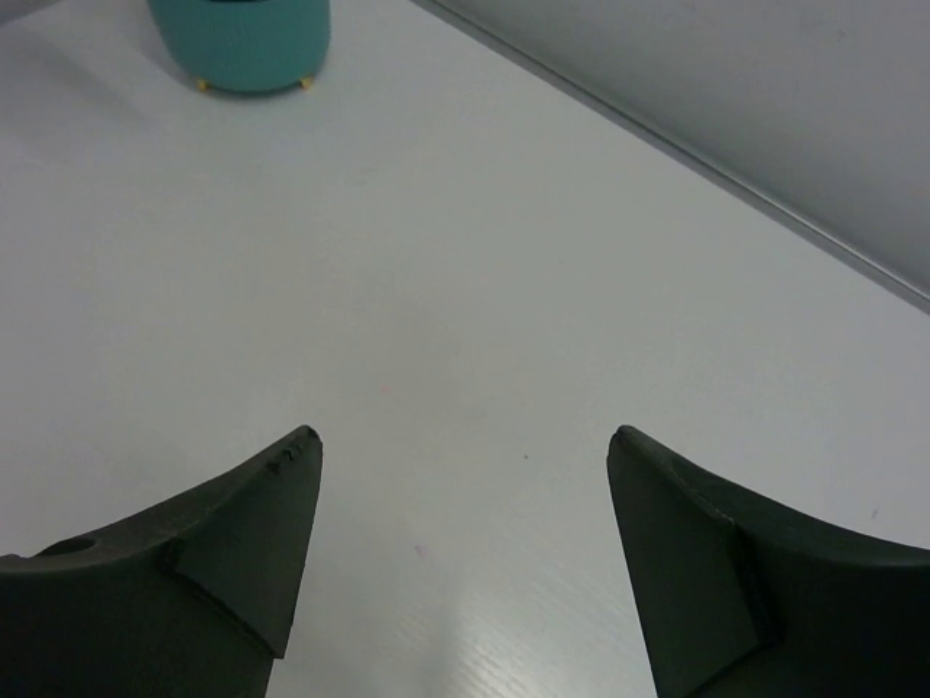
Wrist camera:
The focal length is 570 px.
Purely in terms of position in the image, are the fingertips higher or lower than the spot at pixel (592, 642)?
Higher
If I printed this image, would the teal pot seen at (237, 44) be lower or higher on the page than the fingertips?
Higher
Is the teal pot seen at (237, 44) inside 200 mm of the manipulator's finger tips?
No
